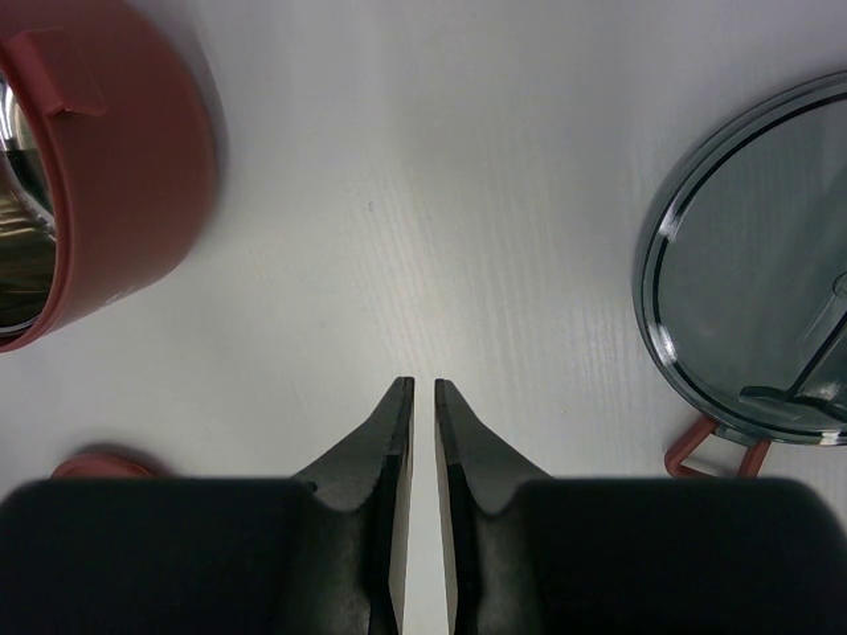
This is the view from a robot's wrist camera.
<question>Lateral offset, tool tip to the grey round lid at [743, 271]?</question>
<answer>Right by 12.3 centimeters</answer>
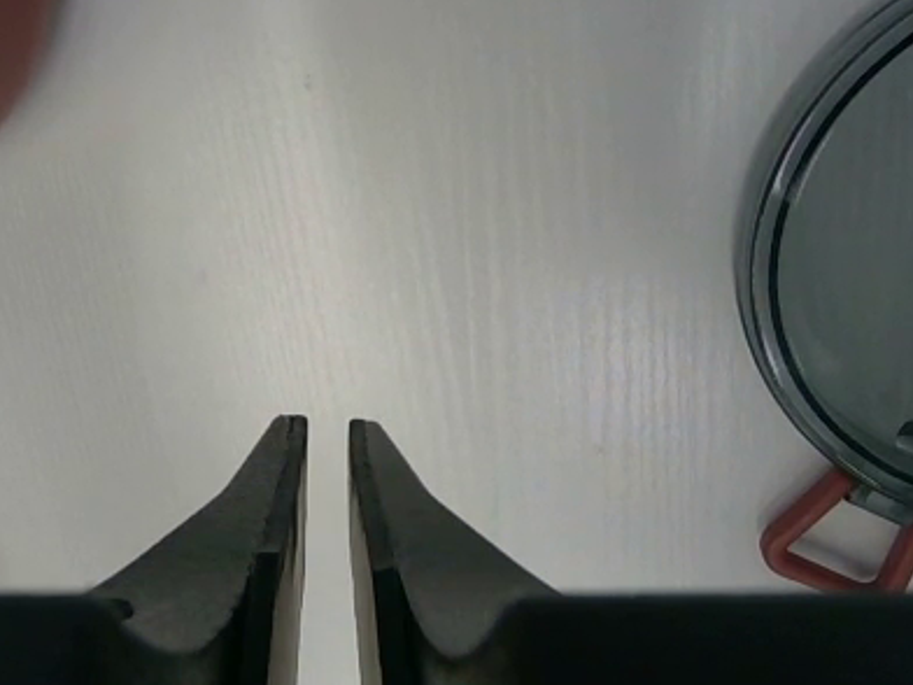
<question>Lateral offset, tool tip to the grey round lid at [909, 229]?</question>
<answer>Right by 13.8 centimeters</answer>
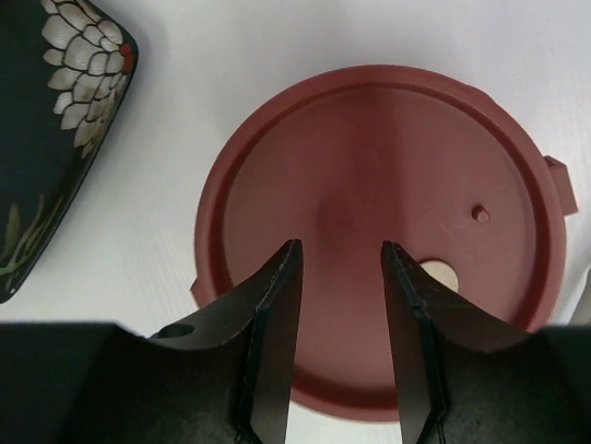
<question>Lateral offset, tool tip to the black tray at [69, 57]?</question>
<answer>Left by 16.1 centimeters</answer>
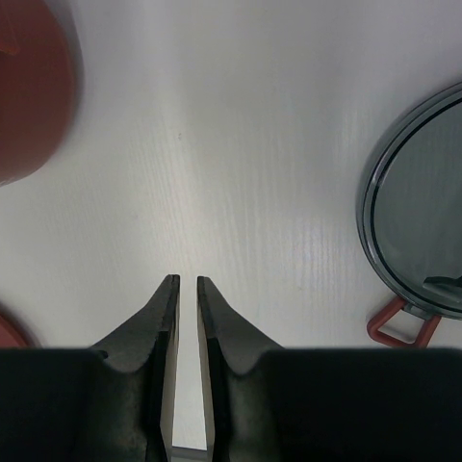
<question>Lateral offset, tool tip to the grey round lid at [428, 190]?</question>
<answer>Right by 13.7 centimeters</answer>
